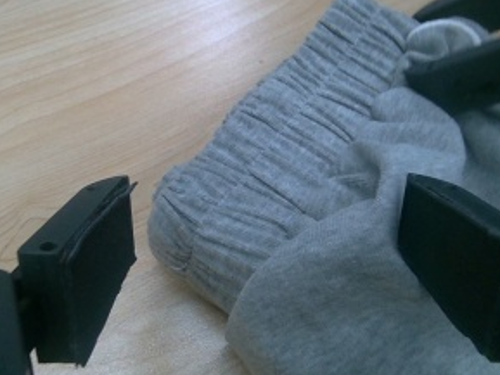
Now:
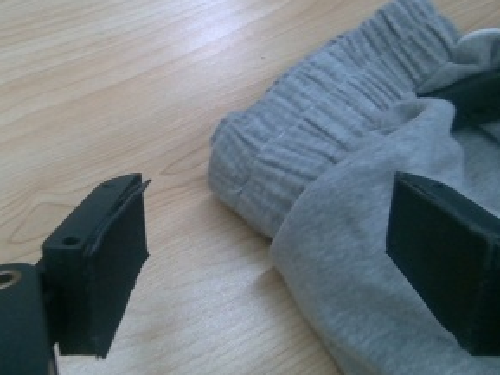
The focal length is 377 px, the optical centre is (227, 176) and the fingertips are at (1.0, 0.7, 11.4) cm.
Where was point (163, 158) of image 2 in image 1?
[157, 168]
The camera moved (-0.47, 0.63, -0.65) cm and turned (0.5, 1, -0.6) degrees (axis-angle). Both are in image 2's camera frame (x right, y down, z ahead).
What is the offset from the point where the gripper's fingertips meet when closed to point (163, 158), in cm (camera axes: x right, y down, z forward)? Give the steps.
In image 1: (157, 168)
Lens distortion: small
With the camera's turn undone = (157, 168) rotated by (-0.5, -1, 0.6) degrees = (150, 170)
Shift in x = 150 - 163 = -13 px
Pixels from centre = 150 - 227 = -77 px
Depth = (focal length × move right - pixels from centre × move ahead) / shift = (377 × (-0.47) - (-77) × (-0.65)) / (-13) = (-177.19 - 50.05) / (-13) = -227.24 / (-13) = 17.5 cm
Right of the camera = (x - centre x) × depth / focal length = (163 - 227) × 17.5 / 377 = -3.0 cm
Down from the camera = (y - centre y) × depth / focal length = (158 - 176) × 17.5 / 377 = -0.8 cm
Offset = (right, down, depth) - fingertips = (-3.0, -0.8, 17.5) - (1.0, 0.7, 11.4) = (-4.0, -1.5, 6.1) cm
Between the fingers? no
